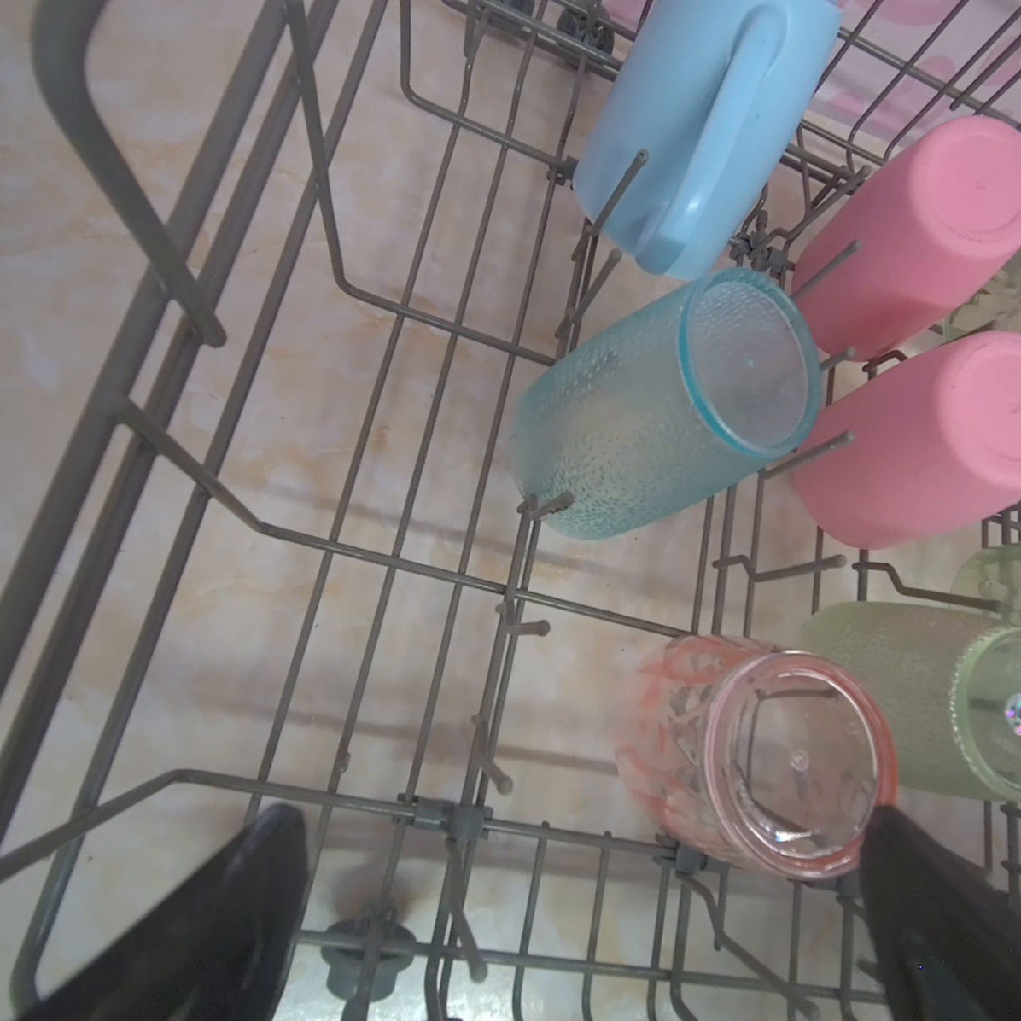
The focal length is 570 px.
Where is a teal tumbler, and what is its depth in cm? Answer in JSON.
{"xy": [686, 396], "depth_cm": 16.9}
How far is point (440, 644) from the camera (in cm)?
27.0
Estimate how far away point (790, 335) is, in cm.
19.1
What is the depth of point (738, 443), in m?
0.172
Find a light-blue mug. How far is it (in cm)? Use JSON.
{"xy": [726, 61], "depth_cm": 20.9}
